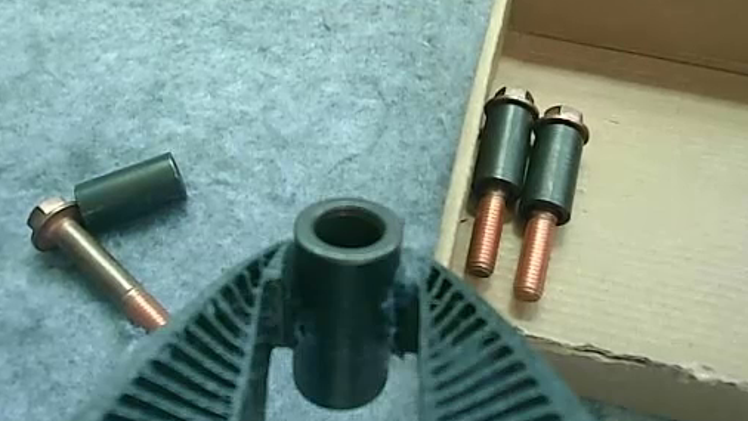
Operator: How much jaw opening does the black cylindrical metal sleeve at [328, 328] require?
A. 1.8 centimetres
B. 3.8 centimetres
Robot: A. 1.8 centimetres
